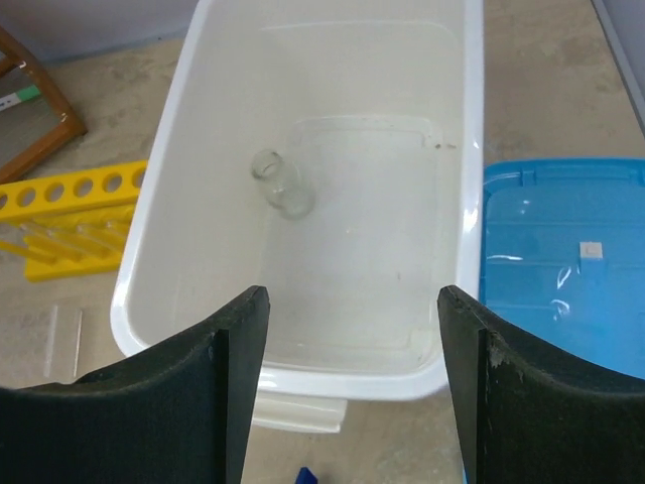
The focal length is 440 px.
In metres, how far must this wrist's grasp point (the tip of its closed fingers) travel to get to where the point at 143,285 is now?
0.20

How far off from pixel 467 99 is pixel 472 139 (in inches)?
1.23

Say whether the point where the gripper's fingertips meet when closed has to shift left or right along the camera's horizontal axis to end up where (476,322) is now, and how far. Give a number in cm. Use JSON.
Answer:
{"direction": "right", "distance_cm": 2.7}

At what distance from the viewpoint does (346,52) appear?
42.1cm

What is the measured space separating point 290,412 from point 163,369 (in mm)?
218

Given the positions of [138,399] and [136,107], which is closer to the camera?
[138,399]

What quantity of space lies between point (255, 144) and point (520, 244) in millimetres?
283

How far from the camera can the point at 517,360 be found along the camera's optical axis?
0.261 ft

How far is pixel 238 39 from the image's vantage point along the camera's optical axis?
397 millimetres

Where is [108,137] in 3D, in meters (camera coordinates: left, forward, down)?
(0.275, 0.584, -0.134)

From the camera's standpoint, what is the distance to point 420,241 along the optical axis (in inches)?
17.32

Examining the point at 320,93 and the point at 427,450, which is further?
the point at 320,93

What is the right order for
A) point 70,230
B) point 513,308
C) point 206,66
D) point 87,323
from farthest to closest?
point 87,323, point 70,230, point 513,308, point 206,66

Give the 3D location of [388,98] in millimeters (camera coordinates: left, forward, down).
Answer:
(-72, 471, -156)

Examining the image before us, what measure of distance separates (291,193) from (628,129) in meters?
0.36

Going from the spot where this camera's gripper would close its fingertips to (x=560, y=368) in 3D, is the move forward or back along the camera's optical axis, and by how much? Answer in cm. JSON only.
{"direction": "back", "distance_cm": 7.5}

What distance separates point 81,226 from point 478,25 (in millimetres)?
398

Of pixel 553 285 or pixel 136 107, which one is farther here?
pixel 136 107

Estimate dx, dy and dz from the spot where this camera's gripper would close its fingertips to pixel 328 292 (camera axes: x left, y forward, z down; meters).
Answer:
(0.004, 0.297, 0.034)

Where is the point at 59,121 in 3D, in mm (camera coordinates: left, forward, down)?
(339, 590, -156)

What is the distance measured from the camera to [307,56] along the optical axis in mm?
433

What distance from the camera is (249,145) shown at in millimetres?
439

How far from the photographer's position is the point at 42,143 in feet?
1.87

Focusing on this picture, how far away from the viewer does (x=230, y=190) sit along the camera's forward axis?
40.8 centimetres

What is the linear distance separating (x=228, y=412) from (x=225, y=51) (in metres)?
0.36

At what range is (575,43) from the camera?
1.576 ft

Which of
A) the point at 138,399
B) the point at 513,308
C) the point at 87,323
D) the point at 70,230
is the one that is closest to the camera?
the point at 138,399
